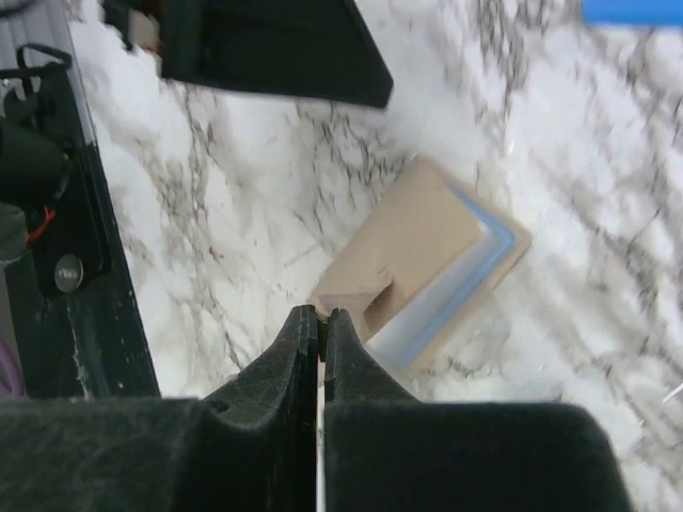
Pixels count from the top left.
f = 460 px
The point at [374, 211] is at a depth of 275 millimeters.
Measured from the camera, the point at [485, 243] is 256 millimeters away.
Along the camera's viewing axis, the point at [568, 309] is 240 millimeters out.
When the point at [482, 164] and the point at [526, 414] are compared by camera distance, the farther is the point at [482, 164].
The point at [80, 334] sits 357 millimeters from the camera.
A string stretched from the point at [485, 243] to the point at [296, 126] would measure 146 millimeters.
